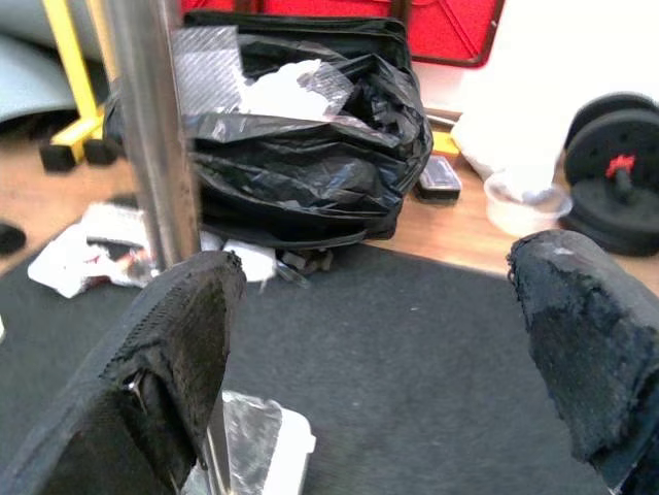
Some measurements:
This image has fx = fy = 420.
What's the depth of the spot at (600, 380) in this frame?
Answer:
Roughly 7.0 cm
the spot at (354, 133) vs the spot at (565, 342), which is further away
Answer:
The spot at (354, 133)
checking depth order, the spot at (550, 339) or the spot at (546, 191) nearer the camera?
Answer:
The spot at (550, 339)
how far is the spot at (600, 380) from the spot at (175, 448) in real life
Answer:
Roughly 7.1 cm
